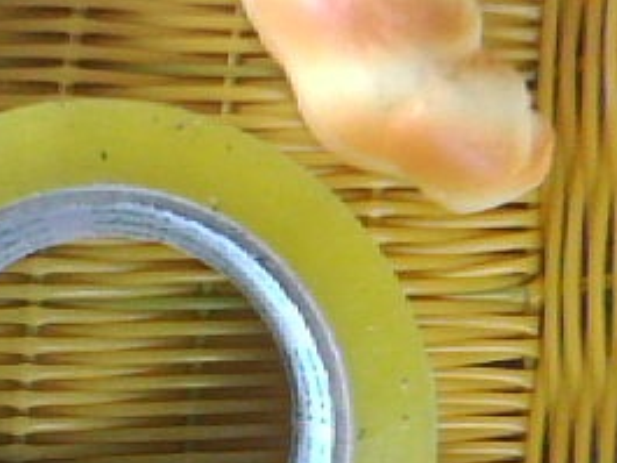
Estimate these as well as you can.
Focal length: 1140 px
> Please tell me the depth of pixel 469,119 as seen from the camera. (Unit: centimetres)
Depth: 21.5cm.
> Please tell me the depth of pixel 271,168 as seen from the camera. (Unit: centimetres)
Depth: 19.1cm.
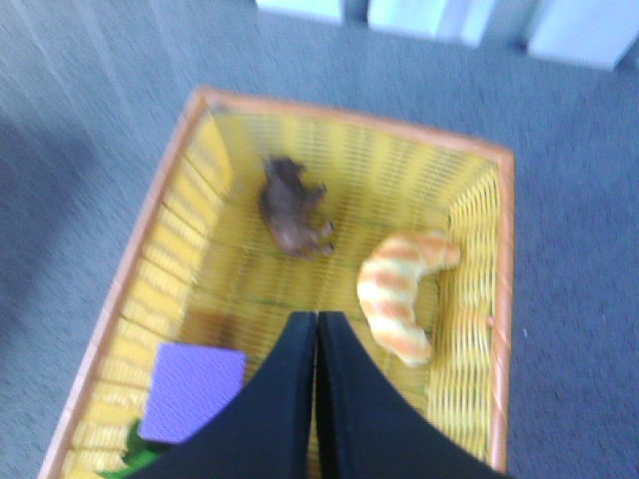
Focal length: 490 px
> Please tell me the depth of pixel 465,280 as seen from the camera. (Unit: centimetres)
Depth: 40.9cm.
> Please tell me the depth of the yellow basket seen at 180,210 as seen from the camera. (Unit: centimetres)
Depth: 40.7cm.
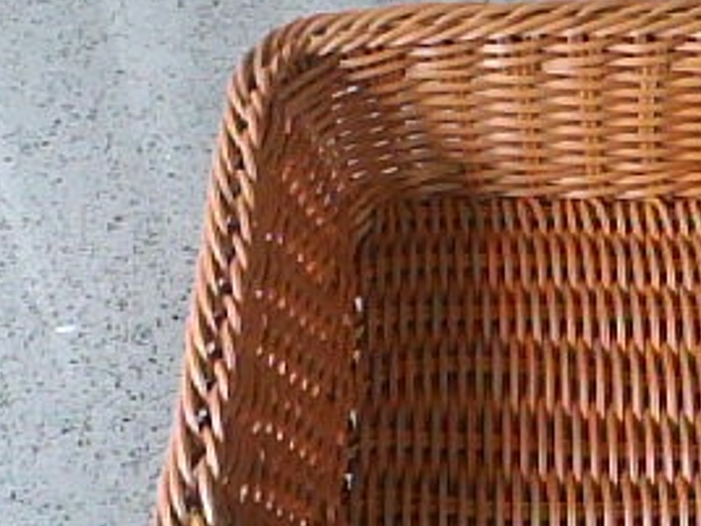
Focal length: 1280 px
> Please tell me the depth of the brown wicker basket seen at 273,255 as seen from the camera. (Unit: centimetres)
Depth: 37.9cm.
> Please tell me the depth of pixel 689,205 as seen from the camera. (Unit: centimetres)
Depth: 42.2cm.
